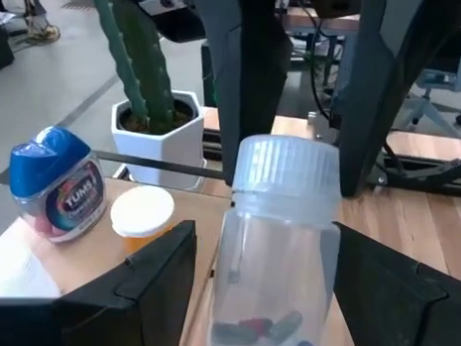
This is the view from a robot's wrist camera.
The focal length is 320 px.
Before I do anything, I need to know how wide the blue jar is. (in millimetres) Approx. 72 millimeters.
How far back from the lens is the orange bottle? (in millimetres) Approx. 229 millimeters.
